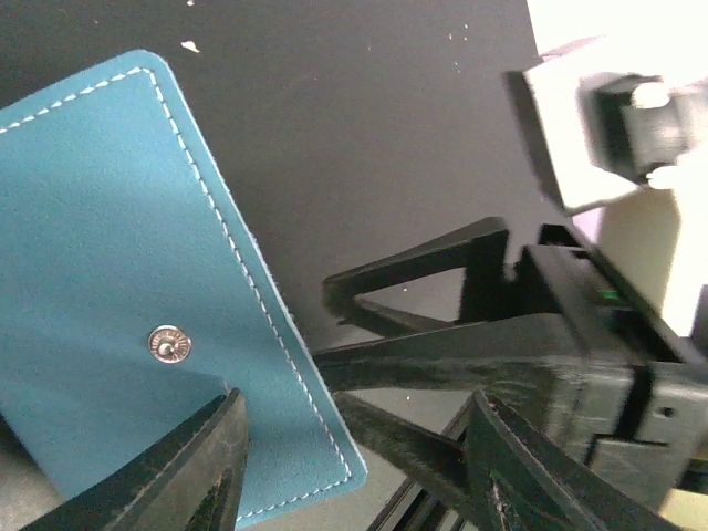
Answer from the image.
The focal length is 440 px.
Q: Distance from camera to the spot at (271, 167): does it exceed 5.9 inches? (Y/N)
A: Y
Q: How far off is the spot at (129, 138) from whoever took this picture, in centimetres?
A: Roughly 8.4 centimetres.
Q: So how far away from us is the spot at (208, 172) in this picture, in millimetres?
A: Around 87 millimetres.
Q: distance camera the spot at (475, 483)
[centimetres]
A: The spot at (475, 483) sits about 9.0 centimetres away.
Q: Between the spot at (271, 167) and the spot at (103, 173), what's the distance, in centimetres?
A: ~11.3 centimetres
